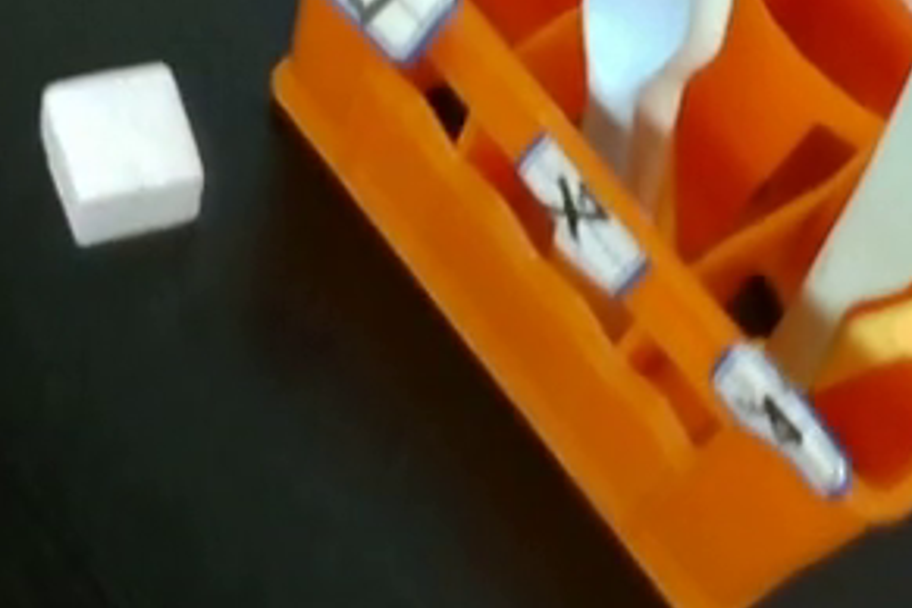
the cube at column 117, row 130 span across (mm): 37
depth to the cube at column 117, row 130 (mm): 488
